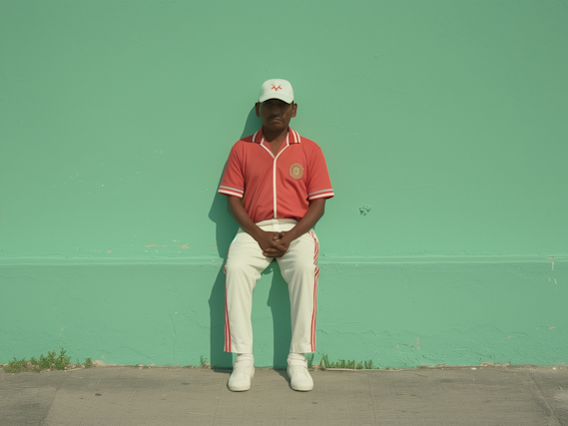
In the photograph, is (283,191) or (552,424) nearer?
(552,424)

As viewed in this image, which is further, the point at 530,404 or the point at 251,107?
the point at 251,107

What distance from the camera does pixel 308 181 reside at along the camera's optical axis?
11.9 ft

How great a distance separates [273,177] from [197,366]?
135cm

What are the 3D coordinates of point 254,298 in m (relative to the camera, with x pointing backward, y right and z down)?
(-3.67, -0.20, 0.56)

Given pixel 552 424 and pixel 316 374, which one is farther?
pixel 316 374

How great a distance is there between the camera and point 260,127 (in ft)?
12.3

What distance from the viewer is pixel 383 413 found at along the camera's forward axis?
3.06 meters

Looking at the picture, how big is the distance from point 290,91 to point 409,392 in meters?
1.94

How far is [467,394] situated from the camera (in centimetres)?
327

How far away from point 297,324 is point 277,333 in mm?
295

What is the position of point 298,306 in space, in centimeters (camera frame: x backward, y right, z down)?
(-344, 9, 57)

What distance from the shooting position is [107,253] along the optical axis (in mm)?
3750

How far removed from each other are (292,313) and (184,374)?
81cm

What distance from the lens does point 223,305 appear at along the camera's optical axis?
12.1ft

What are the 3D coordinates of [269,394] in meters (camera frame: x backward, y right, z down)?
(-3.29, -0.09, 1.06)

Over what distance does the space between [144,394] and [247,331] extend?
27.7 inches

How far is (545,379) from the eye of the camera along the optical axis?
347cm

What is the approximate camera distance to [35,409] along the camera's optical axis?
3.08 meters

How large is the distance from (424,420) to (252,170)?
1.76 metres

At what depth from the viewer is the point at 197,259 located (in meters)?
3.70
